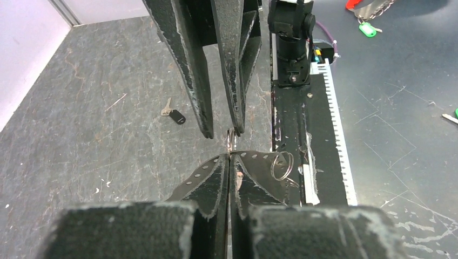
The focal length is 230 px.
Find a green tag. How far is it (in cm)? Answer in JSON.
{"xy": [366, 28], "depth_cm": 56.6}
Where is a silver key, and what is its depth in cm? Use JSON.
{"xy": [166, 110], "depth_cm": 54.6}
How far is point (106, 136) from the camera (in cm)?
53.6
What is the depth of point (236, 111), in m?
0.13
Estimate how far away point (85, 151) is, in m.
0.52
